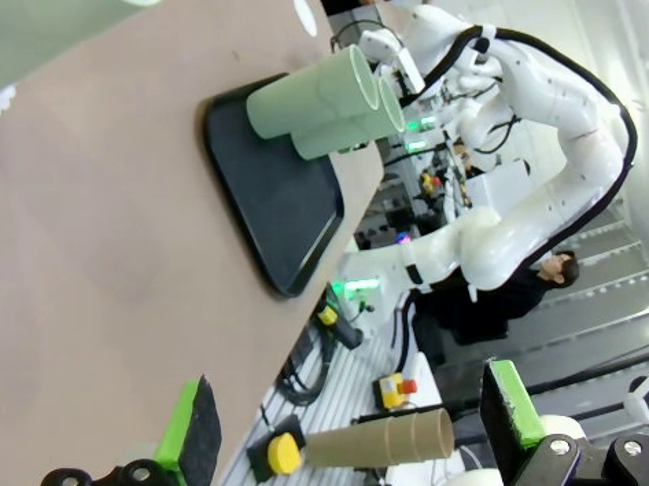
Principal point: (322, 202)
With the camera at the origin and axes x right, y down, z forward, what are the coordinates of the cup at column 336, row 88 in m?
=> 0.018, -0.138, 0.591
